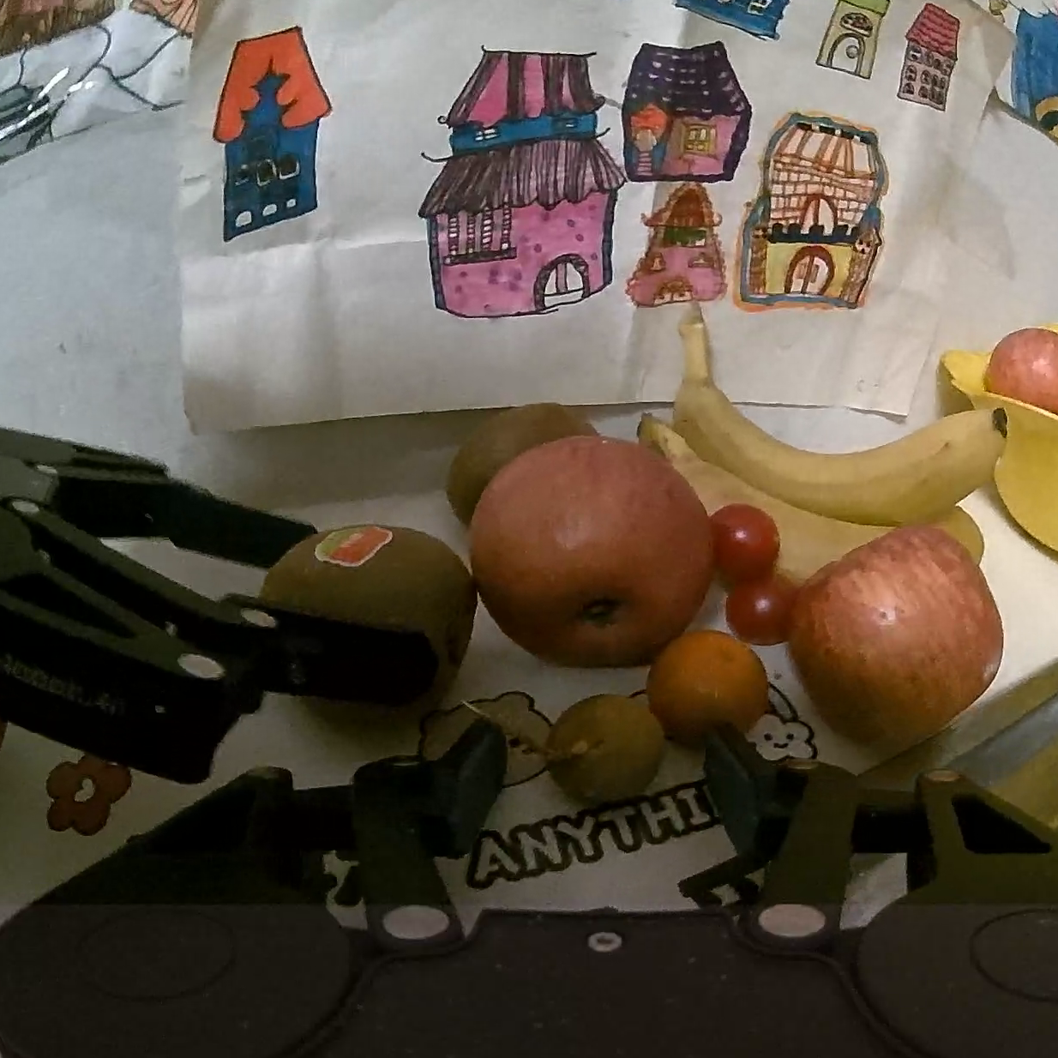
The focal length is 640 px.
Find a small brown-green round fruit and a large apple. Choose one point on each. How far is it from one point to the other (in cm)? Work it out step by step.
Small brown-green round fruit: at (604, 748), depth: about 14.9 cm
Large apple: at (590, 550), depth: about 16.1 cm
Gap across the image: about 4.7 cm
Depth gap = 16.1 - 14.9 = 1.2 cm
Distance = sqrt(gap across the image^2 + depth gap^2) = sqrt(4.7^2 + 1.2^2) = 4.9 cm
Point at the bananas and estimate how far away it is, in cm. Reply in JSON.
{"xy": [838, 473], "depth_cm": 24.2}
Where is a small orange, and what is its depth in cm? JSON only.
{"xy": [707, 685], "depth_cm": 16.8}
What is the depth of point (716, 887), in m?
0.143
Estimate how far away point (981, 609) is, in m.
0.150
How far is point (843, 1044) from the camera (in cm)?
3.9
